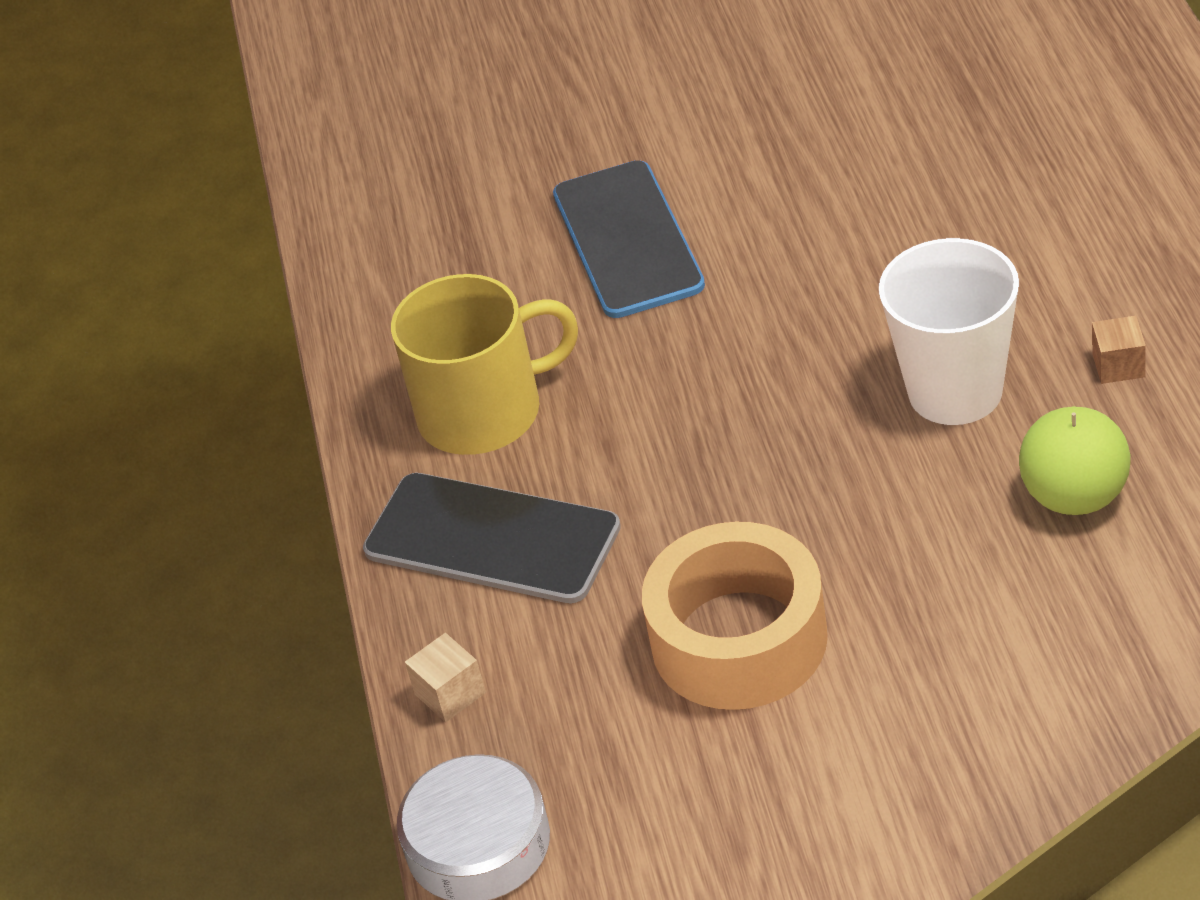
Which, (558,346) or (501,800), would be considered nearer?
(501,800)

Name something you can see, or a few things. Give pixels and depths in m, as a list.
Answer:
- cube (445, 677): 1.552 m
- block (1118, 349): 1.666 m

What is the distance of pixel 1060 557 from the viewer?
159.0 cm

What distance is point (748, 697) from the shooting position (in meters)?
1.54

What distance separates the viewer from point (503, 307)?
1724 mm

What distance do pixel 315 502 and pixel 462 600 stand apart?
1406 mm

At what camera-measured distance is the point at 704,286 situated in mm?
1805

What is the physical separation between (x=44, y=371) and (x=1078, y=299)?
1.82 m

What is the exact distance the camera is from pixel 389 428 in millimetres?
1754

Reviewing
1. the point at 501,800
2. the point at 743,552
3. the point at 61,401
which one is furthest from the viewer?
the point at 61,401

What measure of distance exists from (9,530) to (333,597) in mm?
432

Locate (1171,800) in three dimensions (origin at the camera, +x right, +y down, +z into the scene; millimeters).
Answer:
(312, 192, 1412)

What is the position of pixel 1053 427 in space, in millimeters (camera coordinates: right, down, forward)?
(278, -14, 1582)

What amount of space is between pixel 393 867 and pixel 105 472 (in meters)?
0.72

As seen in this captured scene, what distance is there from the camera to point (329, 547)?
296.7cm

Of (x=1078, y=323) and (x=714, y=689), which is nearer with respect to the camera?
(x=714, y=689)

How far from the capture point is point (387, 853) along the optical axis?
265.4 cm

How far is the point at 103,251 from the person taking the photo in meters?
3.40
